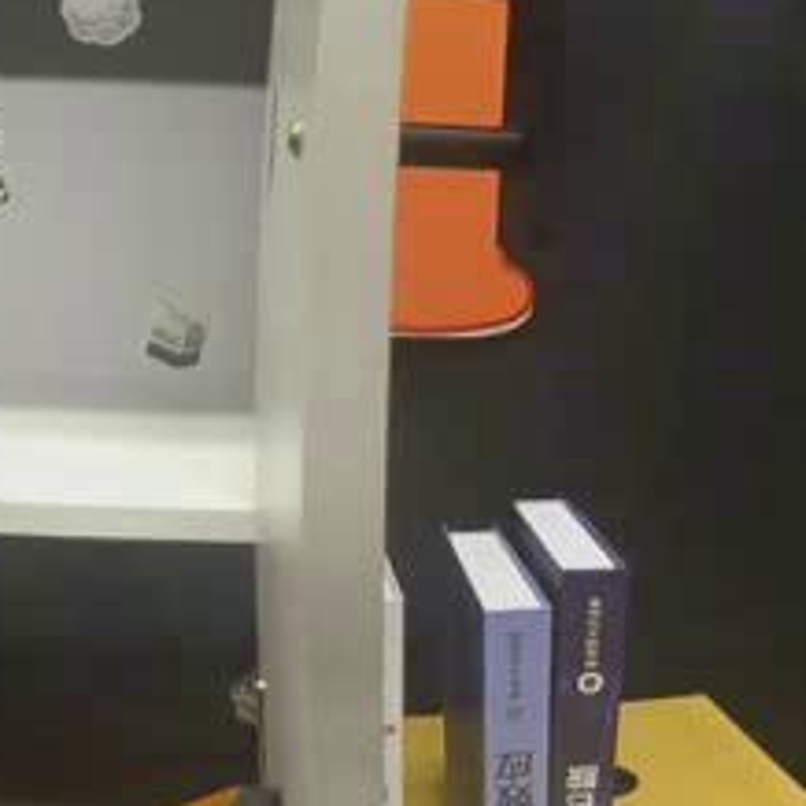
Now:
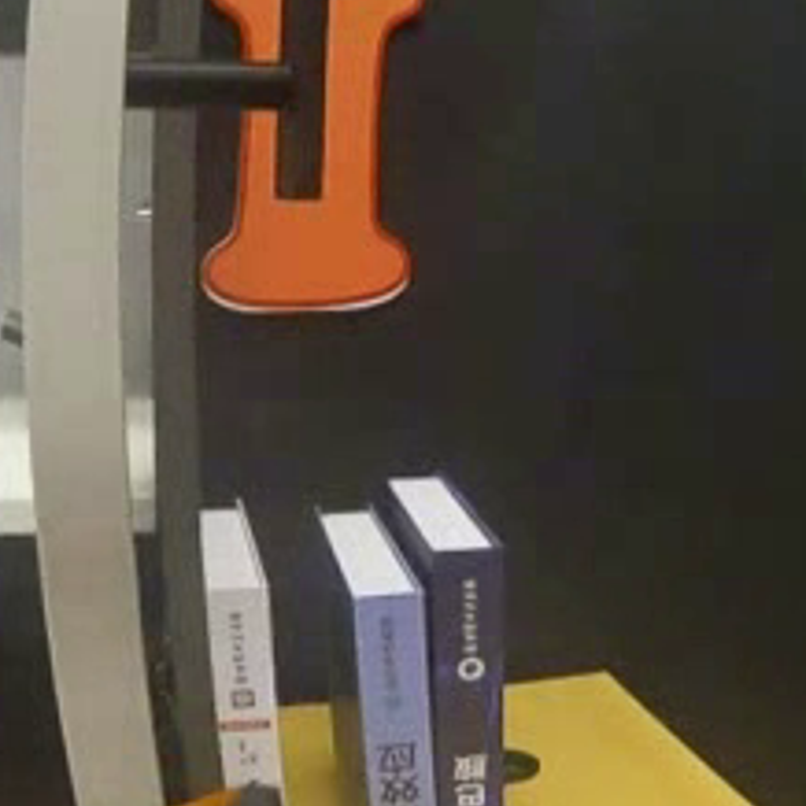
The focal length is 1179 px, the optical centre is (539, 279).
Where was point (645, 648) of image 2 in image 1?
[753, 670]
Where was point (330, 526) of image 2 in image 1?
[459, 544]
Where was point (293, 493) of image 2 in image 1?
[426, 511]
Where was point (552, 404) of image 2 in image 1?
[674, 432]
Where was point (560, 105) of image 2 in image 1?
[685, 142]
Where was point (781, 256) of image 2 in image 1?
out of view
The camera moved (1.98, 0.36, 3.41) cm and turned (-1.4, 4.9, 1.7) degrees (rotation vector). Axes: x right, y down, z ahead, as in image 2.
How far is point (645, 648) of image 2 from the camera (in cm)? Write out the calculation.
Match in image 1: (753, 670)
Lens distortion: too large to triangulate
Estimated depth: about 108.8 cm
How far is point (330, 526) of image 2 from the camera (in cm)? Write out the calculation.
Match in image 1: (459, 544)
Lens distortion: too large to triangulate
Estimated depth: about 70.2 cm
